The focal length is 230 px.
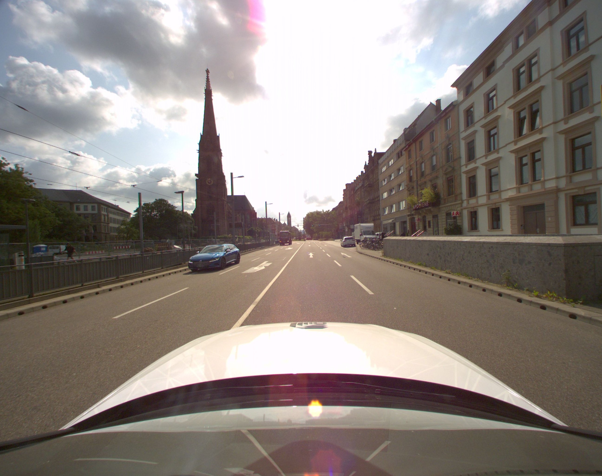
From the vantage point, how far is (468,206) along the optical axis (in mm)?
22832

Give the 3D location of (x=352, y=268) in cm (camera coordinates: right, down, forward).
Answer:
(240, 156, 1131)

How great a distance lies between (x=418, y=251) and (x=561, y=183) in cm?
1243

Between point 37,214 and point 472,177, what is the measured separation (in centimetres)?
2869

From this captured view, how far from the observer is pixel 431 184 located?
2973cm

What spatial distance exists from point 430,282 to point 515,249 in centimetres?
244

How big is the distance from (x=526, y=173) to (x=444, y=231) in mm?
8252

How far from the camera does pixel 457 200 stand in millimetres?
24555

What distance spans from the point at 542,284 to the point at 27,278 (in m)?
10.6

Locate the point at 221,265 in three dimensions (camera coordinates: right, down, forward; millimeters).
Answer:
(-5052, 1702, 13662)

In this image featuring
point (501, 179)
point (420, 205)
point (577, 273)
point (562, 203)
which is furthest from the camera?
point (420, 205)

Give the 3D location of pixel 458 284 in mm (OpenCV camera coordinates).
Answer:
(4829, 1490, 7114)

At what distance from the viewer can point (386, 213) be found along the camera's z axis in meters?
47.7

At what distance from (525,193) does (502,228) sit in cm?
346

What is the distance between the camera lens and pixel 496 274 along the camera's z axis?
6.41 metres

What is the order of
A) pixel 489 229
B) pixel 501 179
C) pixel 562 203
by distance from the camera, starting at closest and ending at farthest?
1. pixel 562 203
2. pixel 501 179
3. pixel 489 229

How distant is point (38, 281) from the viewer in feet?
13.1

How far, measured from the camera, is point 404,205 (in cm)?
3819

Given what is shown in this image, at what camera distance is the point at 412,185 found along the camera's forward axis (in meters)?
34.5

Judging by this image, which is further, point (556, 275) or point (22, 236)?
point (556, 275)

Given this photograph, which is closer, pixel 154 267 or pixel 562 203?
pixel 154 267

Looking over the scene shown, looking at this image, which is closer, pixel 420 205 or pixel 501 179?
pixel 501 179

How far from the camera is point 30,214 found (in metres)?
4.04
